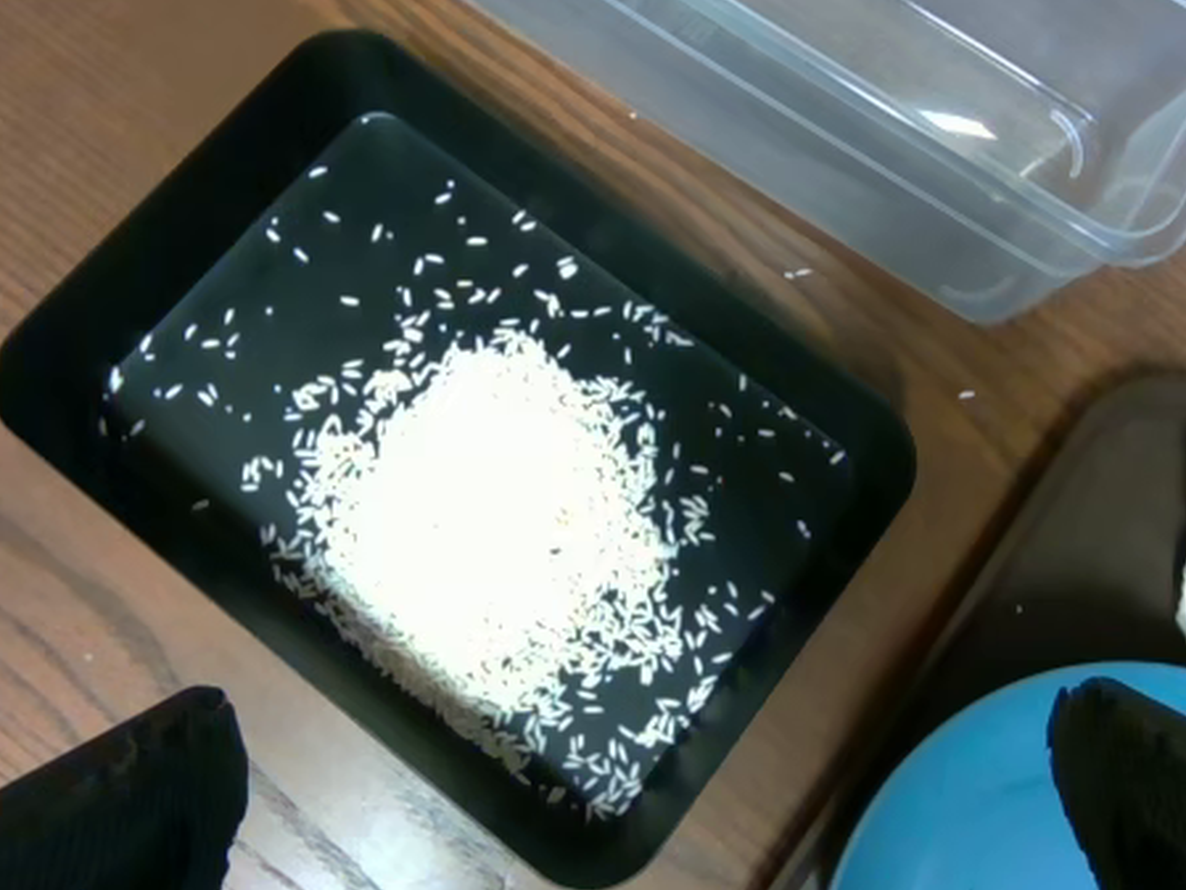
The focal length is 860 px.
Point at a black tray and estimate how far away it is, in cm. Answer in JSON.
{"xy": [352, 112], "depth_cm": 34.2}
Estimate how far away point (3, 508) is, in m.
0.311
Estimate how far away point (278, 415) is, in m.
0.320
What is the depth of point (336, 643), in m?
0.303
